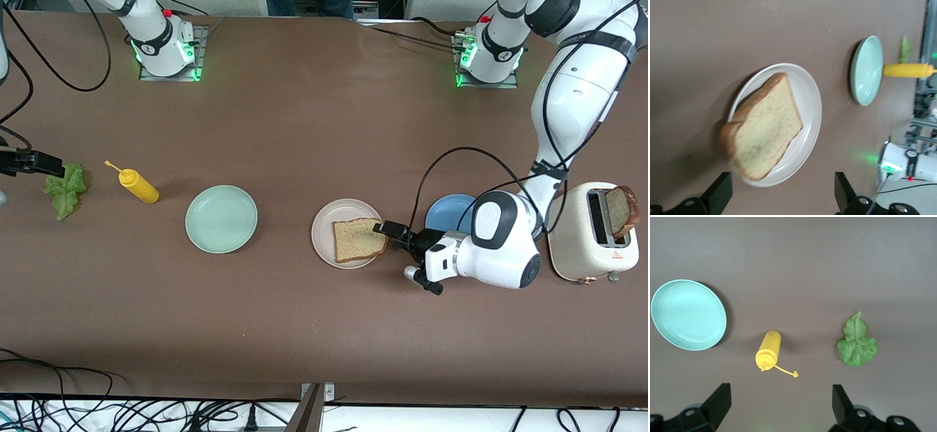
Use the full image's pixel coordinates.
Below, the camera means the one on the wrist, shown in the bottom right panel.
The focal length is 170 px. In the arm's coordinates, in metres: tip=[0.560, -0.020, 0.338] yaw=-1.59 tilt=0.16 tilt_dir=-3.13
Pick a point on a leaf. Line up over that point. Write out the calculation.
Leaf: pixel (856, 343)
Where the gripper would land: (788, 313)
Error right in the picture ≈ 0.200 m
Error up in the picture ≈ -0.093 m
Picture right, in the arm's axes = (cos(yaw), sin(yaw)) = (cos(-1.59), sin(-1.59)) = (-0.019, -1.000)
Picture up, in the arm's axes = (-sin(yaw), cos(yaw)) = (1.000, -0.019)
Move = error right × picture right + error up × picture up = 0.200 × (-0.019, -1.000) + (-0.093) × (1.000, -0.019) = (-0.097, -0.198) m
Target = tip + move = (0.560, -0.020) + (-0.097, -0.198) = (0.463, -0.218) m
Length of the move = √((-0.097)² + (-0.198)²) = 0.220 m
Lined up to begin with (within 0.02 m)? 0.220 ≥ 0.02, so no
